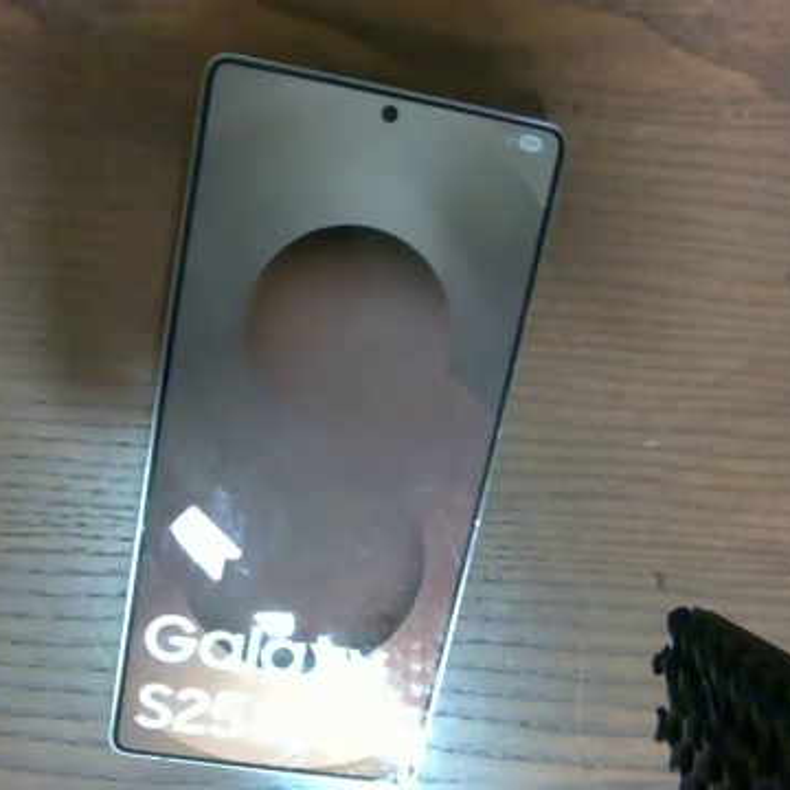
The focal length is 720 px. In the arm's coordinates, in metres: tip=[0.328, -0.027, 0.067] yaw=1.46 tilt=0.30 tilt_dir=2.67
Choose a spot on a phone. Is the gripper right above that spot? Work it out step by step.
Phone: at (374, 189)
Where the gripper would land: (295, 489)
Error right in the picture ≈ 0.016 m
Error up in the picture ≈ 0.066 m
Picture right, in the arm's axes = (cos(yaw), sin(yaw)) = (cos(1.46), sin(1.46)) = (0.111, 0.994)
Picture up, in the arm's axes = (-sin(yaw), cos(yaw)) = (-0.994, 0.111)
Move = error right × picture right + error up × picture up = 0.016 × (0.111, 0.994) + 0.066 × (-0.994, 0.111) = (-0.064, 0.023) m
Goal = tip + move = (0.328, -0.027) + (-0.064, 0.023) = (0.264, -0.004) m
Distance to move = √((-0.064)² + 0.023²) = 0.068 m
Lined up (within 0.02 m)? 0.068 ≥ 0.02, so no
